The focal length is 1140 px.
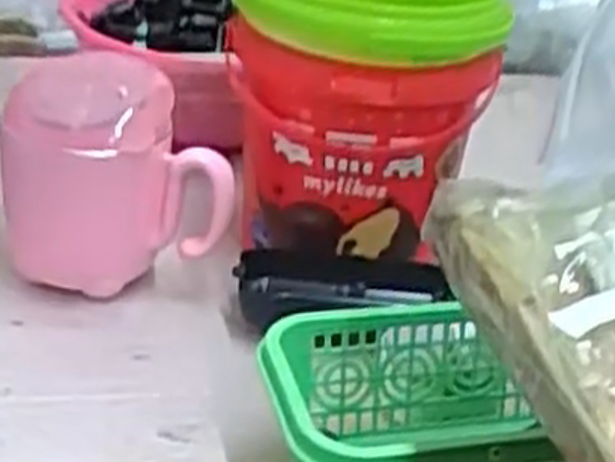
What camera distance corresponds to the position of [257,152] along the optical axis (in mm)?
570

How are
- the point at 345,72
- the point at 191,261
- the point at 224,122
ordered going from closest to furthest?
the point at 345,72 < the point at 191,261 < the point at 224,122

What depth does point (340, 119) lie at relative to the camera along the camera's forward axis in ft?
1.710

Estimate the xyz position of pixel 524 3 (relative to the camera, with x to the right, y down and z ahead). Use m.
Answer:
(0.165, -0.173, 0.872)

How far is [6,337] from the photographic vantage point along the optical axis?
0.529 meters

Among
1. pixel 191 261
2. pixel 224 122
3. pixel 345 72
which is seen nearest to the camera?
pixel 345 72

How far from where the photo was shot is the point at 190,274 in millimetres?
567

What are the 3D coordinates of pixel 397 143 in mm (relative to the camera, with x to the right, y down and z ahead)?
(42, -41, 537)

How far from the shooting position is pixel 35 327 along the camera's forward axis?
21.01 inches

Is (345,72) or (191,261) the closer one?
(345,72)

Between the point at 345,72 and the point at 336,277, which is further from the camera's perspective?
the point at 336,277

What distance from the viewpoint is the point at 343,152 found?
53.3cm

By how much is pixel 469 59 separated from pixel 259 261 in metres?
0.139

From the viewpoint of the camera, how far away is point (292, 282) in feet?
1.872

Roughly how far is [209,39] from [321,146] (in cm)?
17.6

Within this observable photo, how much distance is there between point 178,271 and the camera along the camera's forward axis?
564 millimetres

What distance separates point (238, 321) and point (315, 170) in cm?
8.3

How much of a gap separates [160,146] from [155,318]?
0.263ft

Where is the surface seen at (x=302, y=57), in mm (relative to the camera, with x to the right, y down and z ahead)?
(-2, -77, 514)

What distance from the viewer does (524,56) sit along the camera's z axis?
3.024 feet

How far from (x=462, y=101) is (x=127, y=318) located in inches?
7.42

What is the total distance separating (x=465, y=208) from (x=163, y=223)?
0.723ft

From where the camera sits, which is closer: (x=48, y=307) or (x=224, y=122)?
(x=48, y=307)
